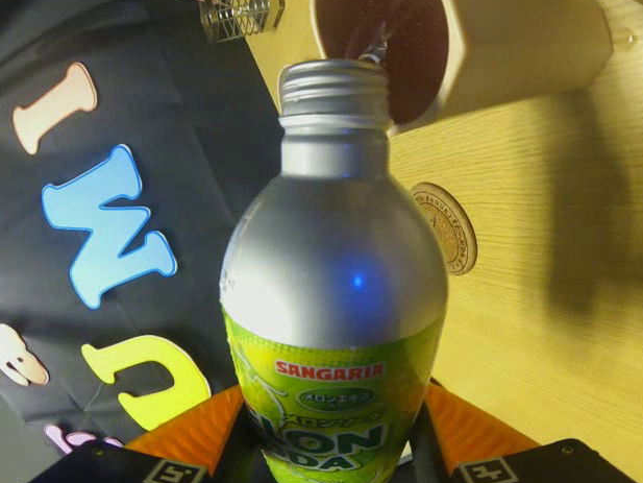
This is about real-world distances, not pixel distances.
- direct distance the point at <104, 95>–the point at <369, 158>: 859 mm.
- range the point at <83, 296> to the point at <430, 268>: 866 mm.
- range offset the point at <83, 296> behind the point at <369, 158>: 599 mm.
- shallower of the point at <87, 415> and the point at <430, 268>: The point at <430, 268>.
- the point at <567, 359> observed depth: 196 mm.
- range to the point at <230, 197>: 718 mm.
